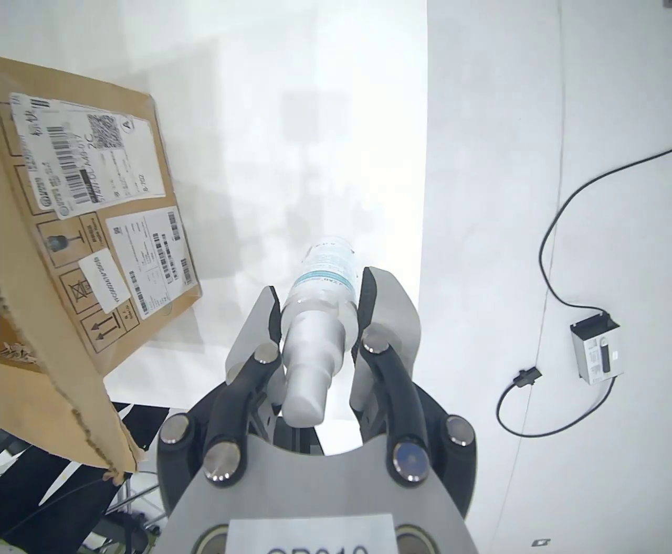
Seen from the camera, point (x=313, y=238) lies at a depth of 293 mm.
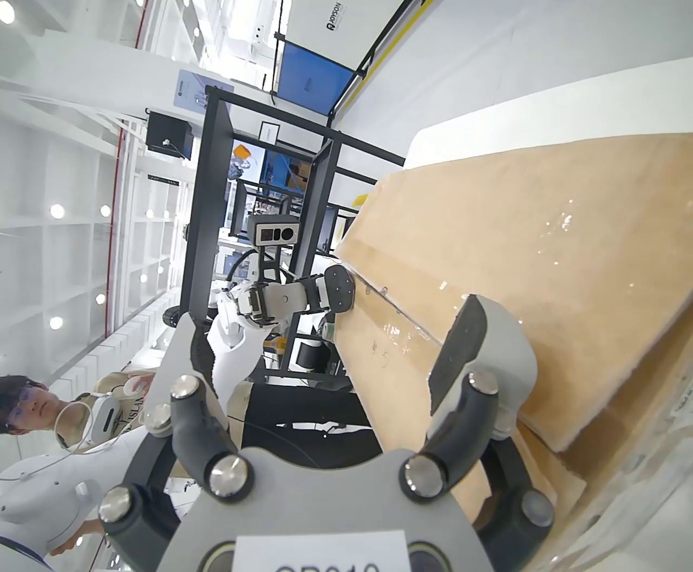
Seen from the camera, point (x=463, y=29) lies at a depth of 1424 mm.
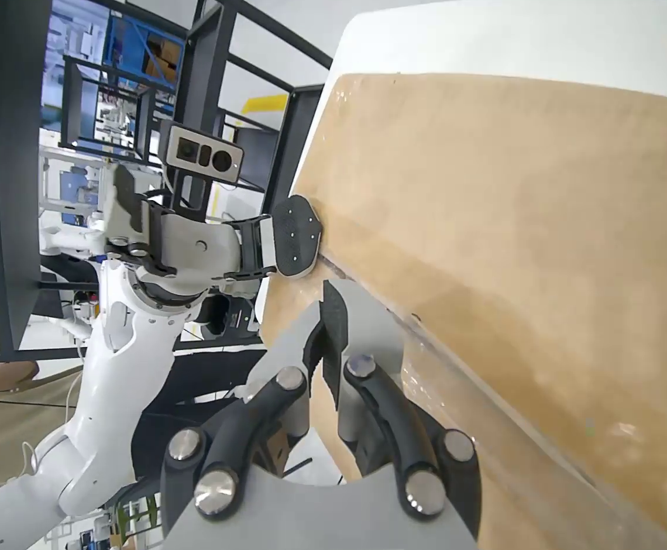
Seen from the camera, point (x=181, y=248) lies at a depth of 197 mm.
